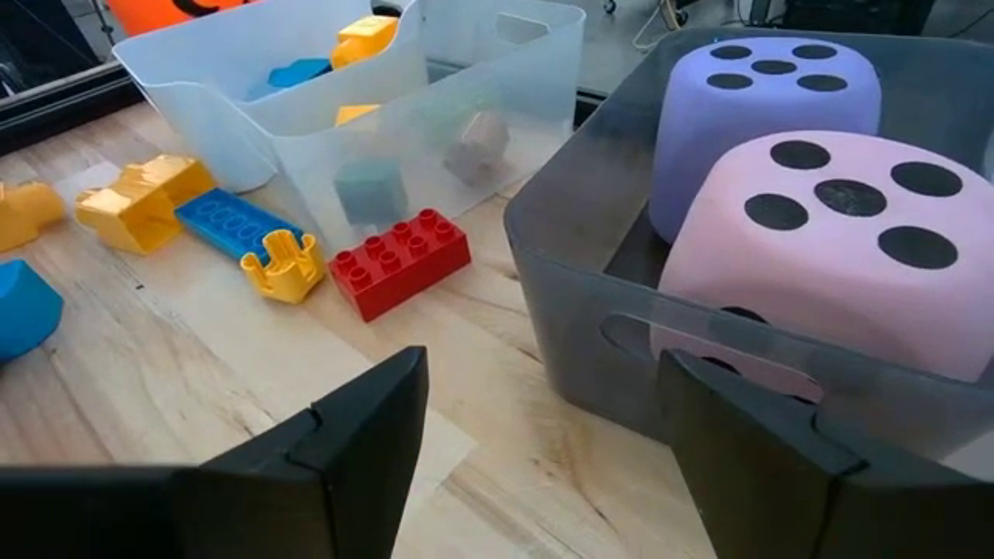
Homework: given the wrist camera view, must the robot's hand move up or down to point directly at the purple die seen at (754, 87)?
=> Up
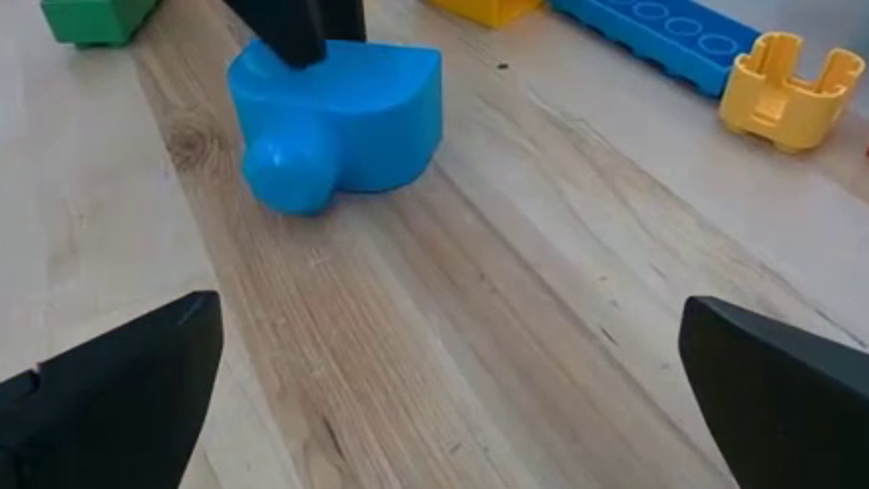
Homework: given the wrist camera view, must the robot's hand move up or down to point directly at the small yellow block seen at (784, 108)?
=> Up
